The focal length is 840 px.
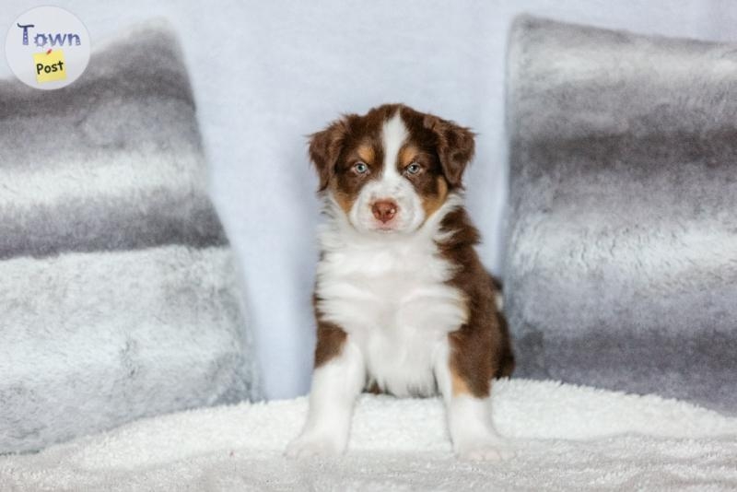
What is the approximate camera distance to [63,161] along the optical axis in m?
3.63

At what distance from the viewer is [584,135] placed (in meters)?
3.82

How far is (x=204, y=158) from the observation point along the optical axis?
396 cm

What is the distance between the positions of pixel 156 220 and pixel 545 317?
1.81 m

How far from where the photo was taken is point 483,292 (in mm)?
3312

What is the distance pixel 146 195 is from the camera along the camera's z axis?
12.2 feet

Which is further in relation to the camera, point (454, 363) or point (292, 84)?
point (292, 84)

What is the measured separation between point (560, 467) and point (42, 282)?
7.30ft

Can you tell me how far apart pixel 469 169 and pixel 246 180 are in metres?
1.08

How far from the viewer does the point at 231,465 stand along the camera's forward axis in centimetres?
296

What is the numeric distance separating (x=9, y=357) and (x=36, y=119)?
3.34 ft

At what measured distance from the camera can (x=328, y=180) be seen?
11.3 ft

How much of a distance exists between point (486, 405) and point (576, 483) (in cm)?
53

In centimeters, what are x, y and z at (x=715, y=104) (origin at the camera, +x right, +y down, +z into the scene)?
(150, -61, 365)

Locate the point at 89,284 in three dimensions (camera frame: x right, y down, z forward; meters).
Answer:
(-1.20, 0.16, 3.62)

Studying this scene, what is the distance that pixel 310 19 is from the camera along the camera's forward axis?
13.4ft

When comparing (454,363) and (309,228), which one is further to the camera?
(309,228)

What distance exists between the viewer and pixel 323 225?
356 centimetres

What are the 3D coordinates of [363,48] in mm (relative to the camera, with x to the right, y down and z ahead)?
(-25, -963, 4117)

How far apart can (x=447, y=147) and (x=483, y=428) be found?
110 centimetres

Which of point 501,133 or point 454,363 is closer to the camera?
point 454,363
